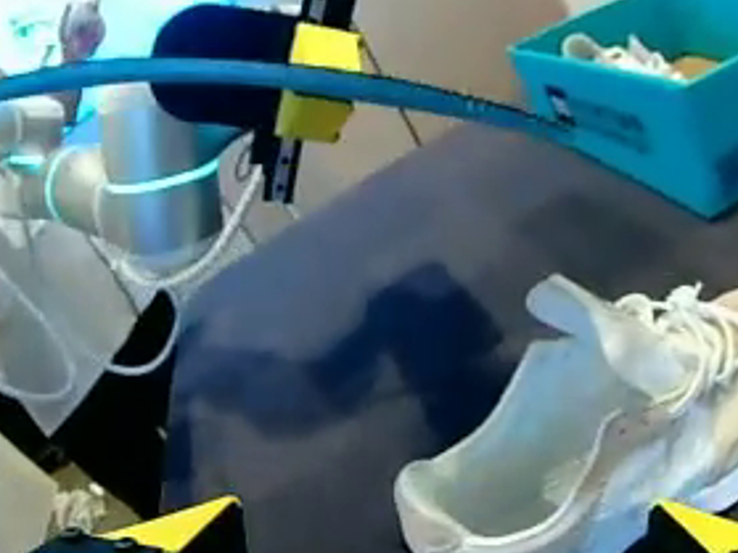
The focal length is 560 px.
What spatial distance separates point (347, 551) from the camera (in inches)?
15.37

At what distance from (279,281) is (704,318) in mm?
651

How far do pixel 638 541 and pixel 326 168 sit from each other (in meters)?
1.87

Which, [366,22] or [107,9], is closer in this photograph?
[107,9]

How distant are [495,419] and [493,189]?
466 mm

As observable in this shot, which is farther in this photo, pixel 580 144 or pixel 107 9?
pixel 107 9

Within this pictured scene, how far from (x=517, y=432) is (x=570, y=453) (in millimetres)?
40

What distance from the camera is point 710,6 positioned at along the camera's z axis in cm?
60.4

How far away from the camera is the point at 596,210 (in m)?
0.56

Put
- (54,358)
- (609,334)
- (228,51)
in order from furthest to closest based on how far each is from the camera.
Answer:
(54,358), (228,51), (609,334)

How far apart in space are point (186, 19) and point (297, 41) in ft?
0.33

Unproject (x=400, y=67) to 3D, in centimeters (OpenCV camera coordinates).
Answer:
(9.7, -73.9, 187.4)

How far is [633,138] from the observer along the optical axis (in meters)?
0.52

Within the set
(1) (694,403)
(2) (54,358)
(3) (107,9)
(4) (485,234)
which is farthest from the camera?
(3) (107,9)

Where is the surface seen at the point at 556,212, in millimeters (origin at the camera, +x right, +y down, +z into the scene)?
(209, -73, 597)

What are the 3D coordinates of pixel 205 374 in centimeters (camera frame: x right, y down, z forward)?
(-22.8, 13.1, 73.9)

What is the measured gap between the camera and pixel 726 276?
39.5 cm

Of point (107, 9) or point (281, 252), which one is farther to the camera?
point (107, 9)

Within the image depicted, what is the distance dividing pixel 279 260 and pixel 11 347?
1.675 ft

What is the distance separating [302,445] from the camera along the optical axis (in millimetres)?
516

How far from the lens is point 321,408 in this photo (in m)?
0.55

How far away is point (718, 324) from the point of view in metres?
0.28

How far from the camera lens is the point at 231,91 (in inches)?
11.13
